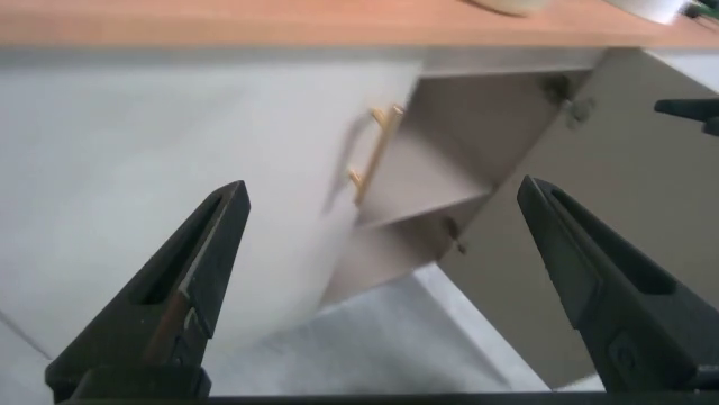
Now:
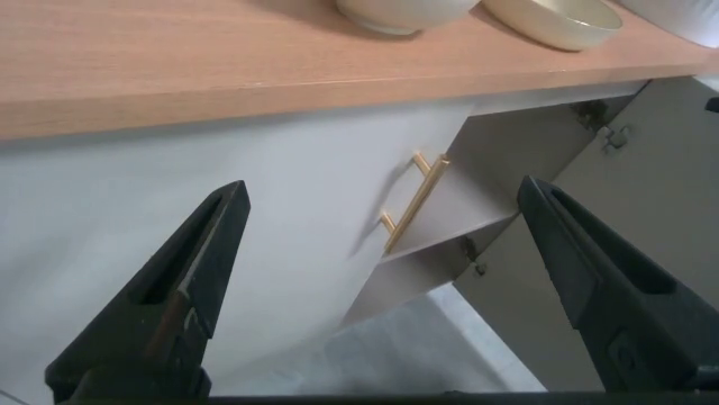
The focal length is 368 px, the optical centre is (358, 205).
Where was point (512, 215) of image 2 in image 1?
[488, 192]
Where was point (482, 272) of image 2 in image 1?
[463, 250]
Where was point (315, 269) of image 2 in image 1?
[289, 223]
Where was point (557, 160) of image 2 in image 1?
[528, 136]
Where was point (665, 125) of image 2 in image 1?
[621, 96]
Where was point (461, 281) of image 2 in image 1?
[445, 262]
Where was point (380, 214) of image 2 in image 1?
[347, 170]
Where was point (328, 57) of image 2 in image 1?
out of view
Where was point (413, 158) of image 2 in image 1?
[372, 111]
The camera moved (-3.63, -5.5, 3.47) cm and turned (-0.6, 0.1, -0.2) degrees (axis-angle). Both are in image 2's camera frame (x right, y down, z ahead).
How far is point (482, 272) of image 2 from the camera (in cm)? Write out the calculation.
In image 1: (463, 250)
Lens distortion: small
Corrected for the turn = (463, 250) rotated by (0.6, -0.1, 0.2) degrees = (462, 246)
Shift in y = 246 − 272 = -26 px
Pixels from centre = 246 − 205 = 41 px
Depth = (focal length × move down − pixels from centre × move ahead) / shift = (368 × (-5.5) − 41 × 3.47) / (-26) = (-2024 − 142.27) / (-26) = -2166.27 / (-26) = 83.3 cm
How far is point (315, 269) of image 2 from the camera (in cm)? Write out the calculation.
In image 1: (289, 223)
Lens distortion: small
Corrected for the turn = (289, 223) rotated by (0.6, -0.1, 0.2) degrees = (288, 219)
Shift in y = 219 − 269 = -50 px
Pixels from centre = 219 − 205 = 14 px
Depth = (focal length × move down − pixels from centre × move ahead) / shift = (368 × (-5.5) − 14 × 3.47) / (-50) = (-2024 − 48.58) / (-50) = -2072.58 / (-50) = 41.5 cm
